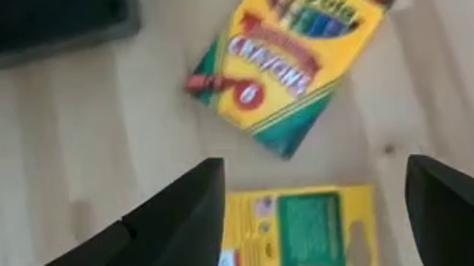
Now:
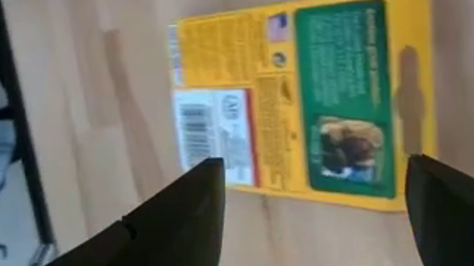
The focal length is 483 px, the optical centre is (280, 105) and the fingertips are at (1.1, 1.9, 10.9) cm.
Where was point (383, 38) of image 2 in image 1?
[338, 216]
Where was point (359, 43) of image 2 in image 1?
[323, 218]
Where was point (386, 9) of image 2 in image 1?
[340, 198]
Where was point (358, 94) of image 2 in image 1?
[322, 251]
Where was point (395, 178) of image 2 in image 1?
out of view
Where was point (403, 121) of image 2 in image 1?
out of view
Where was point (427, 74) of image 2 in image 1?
[372, 237]
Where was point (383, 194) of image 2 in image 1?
out of view
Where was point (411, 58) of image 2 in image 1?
[359, 228]
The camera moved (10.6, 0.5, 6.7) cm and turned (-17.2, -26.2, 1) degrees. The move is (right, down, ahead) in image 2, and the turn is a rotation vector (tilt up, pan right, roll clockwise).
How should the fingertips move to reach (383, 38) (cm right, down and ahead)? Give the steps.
Match in image 1: (338, 216)
Lens distortion: small
Without the rotation = (338, 216) rotated by (17.2, 26.2, -1) degrees = (592, 70)
Disparity in x = 592 - 383 = 209 px
Pixels from centre = 592 - 280 = 312 px
Depth = (focal length × move right - pixels from centre × move ahead) / disparity = (483 × 10.6 - 312 × 6.7) / 209 = (5119.8 - 2090.4) / 209 = 3029.4 / 209 = 14.5 cm
Right of the camera = (x - centre x) × depth / focal length = (383 - 280) × 14.5 / 483 = 3.1 cm
Down from the camera = (y - centre y) × depth / focal length = (38 - 105) × 14.5 / 483 = -2.0 cm
From the fingertips = (right, down, depth) - fingertips = (3.1, -2.0, 14.5) - (1.1, 1.9, 10.9) = (2.0, -3.9, 3.6) cm
Between the fingers? no
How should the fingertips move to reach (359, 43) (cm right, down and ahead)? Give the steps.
Match in image 1: (323, 218)
Lens distortion: small
Without the rotation = (323, 218) rotated by (17.2, 26.2, -1) degrees = (571, 71)
Disparity in x = 571 - 359 = 212 px
Pixels from centre = 571 - 280 = 291 px
Depth = (focal length × move right - pixels from centre × move ahead) / disparity = (483 × 10.6 - 291 × 6.7) / 212 = (5119.8 - 1949.7) / 212 = 3170.1 / 212 = 15.0 cm
Right of the camera = (x - centre x) × depth / focal length = (359 - 280) × 15.0 / 483 = 2.5 cm
Down from the camera = (y - centre y) × depth / focal length = (43 - 105) × 15.0 / 483 = -1.9 cm
From the fingertips = (right, down, depth) - fingertips = (2.5, -1.9, 15.0) - (1.1, 1.9, 10.9) = (1.4, -3.8, 4.1) cm
Between the fingers? no
